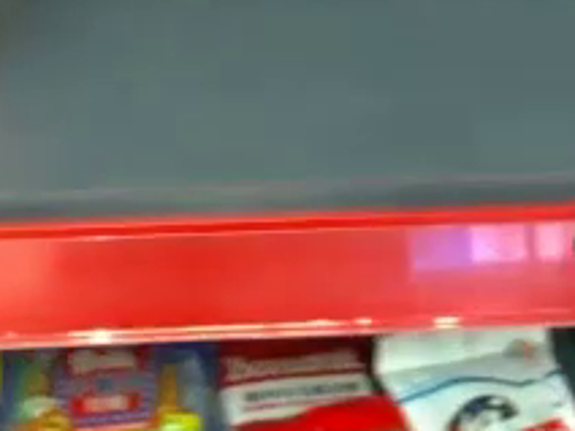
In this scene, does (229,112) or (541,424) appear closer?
(229,112)

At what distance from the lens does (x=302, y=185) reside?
0.283 m

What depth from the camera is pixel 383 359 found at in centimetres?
68.2

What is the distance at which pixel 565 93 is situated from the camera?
33.3cm

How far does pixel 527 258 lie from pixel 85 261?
139 millimetres

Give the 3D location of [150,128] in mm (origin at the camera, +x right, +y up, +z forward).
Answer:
(-47, 29, 299)

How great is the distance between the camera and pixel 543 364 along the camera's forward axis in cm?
70.0

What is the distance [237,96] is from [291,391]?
1.320ft

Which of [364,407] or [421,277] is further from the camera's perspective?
[364,407]

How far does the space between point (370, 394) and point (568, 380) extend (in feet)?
0.601

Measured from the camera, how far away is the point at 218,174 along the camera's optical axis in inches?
11.15

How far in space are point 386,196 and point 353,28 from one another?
0.315 ft

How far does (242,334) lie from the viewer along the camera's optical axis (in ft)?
0.941

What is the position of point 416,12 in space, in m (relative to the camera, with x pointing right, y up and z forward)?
(0.050, 0.080, 0.367)

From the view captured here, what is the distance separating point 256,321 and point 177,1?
0.145 meters

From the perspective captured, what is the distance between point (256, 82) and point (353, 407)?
15.53 inches

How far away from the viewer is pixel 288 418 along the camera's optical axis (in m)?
0.656

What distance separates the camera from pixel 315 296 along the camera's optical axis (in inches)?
11.27

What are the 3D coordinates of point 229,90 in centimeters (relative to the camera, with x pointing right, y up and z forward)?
(-2.1, 4.4, 31.8)

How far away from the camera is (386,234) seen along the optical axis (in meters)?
0.283
